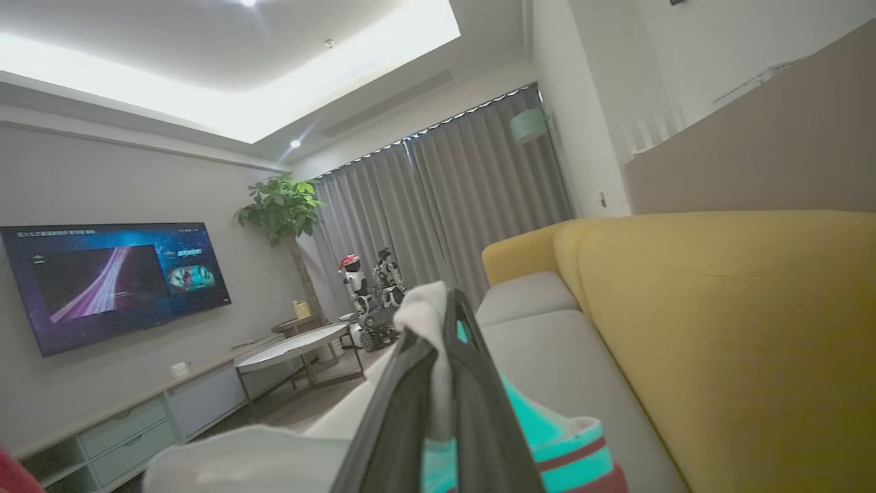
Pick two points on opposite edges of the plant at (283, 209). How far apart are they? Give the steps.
Physical size: about 72.1 cm
Endpoints: (250, 193), (314, 224)
Size in pixels = sqrt((314 - 250)^2 + (224 - 193)^2) = 71 px
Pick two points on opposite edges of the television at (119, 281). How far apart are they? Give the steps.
Physical size: about 71.9 cm
Endpoints: (104, 224), (133, 330)
Size in pixels = sqrt((133 - 104)^2 + (330 - 224)^2) = 110 px
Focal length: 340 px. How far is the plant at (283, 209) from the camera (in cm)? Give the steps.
Distance from the camera = focal length * physical size / size in pixels = 340 * 72.1 / 71 = 345.3 cm
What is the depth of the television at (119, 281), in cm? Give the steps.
Distance from the camera = focal length * physical size / size in pixels = 340 * 71.9 / 110 = 222.2 cm
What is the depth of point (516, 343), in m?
1.219
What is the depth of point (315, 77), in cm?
308.8
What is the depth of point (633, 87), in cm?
151.4
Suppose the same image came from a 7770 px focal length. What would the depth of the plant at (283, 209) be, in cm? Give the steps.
Distance from the camera = focal length * physical size / size in pixels = 7770 * 72.1 / 71 = 7890.4 cm
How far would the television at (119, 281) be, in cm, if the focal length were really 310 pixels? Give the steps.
Distance from the camera = focal length * physical size / size in pixels = 310 * 71.9 / 110 = 202.6 cm
